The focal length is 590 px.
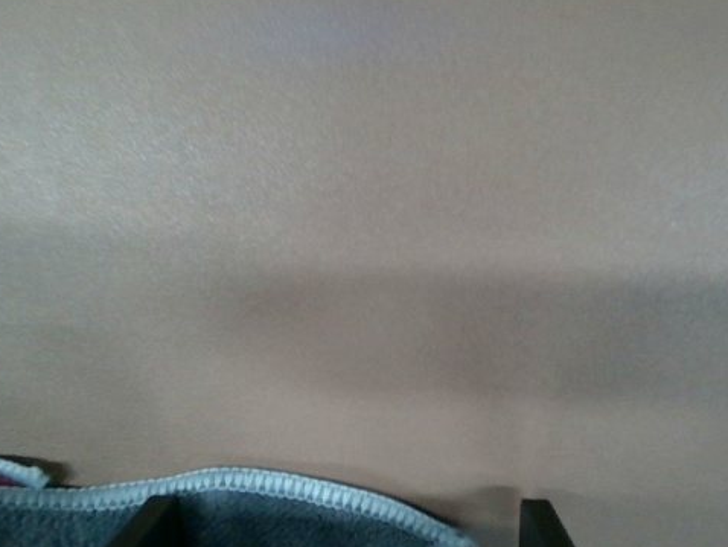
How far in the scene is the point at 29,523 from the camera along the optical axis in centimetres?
14.0

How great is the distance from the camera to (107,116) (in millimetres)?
149

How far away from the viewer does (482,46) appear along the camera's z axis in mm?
144

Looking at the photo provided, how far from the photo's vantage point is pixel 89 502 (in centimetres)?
14.3

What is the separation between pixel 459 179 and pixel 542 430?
2.66 inches

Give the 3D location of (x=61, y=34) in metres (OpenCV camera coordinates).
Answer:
(-0.073, -0.058, 0.149)

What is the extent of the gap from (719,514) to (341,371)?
10.6 cm

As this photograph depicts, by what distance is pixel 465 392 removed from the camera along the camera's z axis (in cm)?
14.8

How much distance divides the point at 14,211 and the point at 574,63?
143 mm

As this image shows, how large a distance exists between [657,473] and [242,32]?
0.153 metres

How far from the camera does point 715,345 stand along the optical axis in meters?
0.145

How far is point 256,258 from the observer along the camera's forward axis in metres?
0.149

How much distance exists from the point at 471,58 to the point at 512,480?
0.107 meters

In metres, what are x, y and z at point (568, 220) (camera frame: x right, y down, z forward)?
(0.051, -0.013, 0.145)

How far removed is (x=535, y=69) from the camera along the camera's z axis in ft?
0.472

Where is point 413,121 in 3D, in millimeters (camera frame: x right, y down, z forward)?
(12, -37, 146)

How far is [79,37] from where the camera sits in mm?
148

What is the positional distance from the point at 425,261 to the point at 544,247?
0.030 meters
